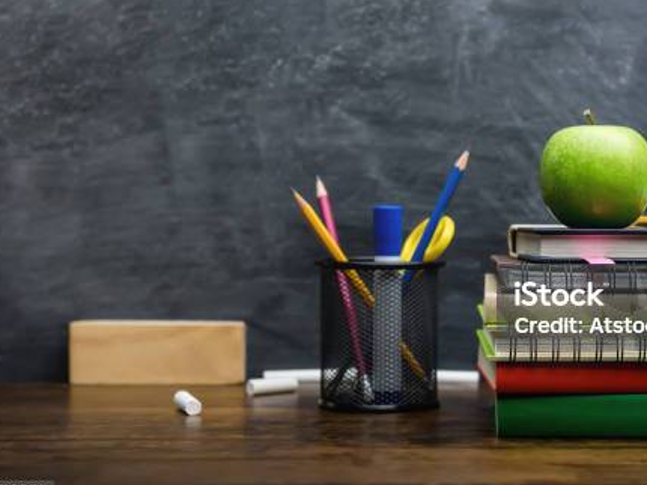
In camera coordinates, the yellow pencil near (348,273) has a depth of 1223 mm.
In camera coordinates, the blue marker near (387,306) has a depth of 1220 mm.
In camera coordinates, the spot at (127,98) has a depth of 1361 mm.
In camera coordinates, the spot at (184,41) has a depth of 1363 mm.
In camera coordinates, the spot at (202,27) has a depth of 1363 mm.
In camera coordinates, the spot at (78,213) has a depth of 1361 mm.
